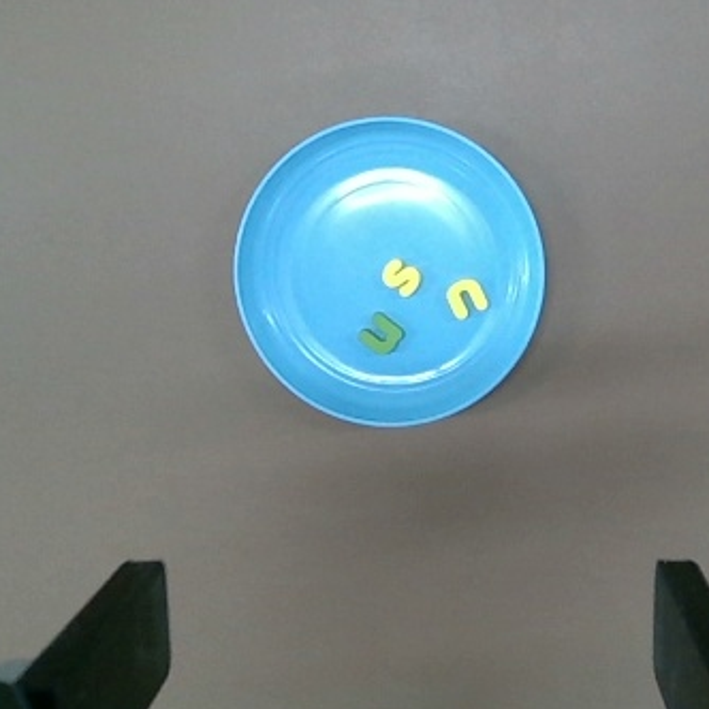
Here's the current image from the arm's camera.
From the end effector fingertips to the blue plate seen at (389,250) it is 15.3 inches.
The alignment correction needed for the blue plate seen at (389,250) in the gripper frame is 1.6 inches to the left and 1.5 inches up.
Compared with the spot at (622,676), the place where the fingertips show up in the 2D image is higher.
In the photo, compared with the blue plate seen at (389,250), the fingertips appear lower.
